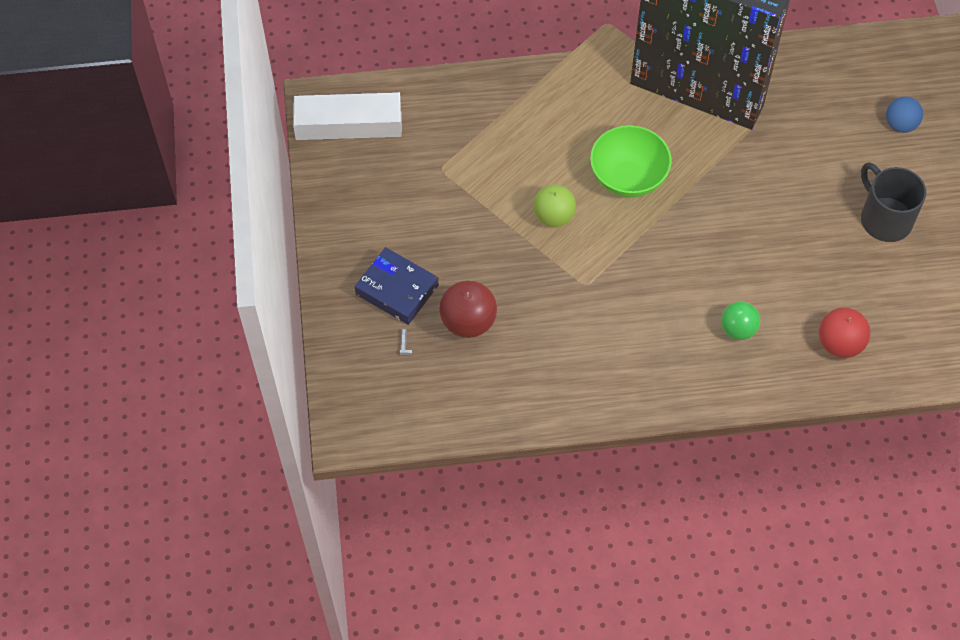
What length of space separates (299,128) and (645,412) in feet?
2.31

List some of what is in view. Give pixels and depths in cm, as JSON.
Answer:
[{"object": "ball", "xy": [904, 114], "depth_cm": 255.3}]

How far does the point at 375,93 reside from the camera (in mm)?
2587

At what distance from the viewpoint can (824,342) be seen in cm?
238.0

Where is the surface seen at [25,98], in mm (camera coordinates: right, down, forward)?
(-897, -437, 3255)

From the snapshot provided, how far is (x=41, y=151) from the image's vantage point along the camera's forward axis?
341.7cm

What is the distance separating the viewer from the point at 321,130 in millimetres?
2575

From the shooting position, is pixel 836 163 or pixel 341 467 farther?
pixel 836 163

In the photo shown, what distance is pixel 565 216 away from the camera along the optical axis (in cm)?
247.9

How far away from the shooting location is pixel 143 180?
11.656 feet

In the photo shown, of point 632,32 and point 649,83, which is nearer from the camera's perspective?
point 649,83

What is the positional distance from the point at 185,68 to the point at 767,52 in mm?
1798

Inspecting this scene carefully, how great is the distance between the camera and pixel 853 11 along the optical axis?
3.90 meters

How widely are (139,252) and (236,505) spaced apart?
25.32 inches

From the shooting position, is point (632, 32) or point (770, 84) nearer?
point (770, 84)

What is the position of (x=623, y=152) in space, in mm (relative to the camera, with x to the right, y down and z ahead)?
(224, -261, 2572)

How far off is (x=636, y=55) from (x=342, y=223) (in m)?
0.53

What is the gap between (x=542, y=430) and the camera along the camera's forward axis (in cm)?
235.9
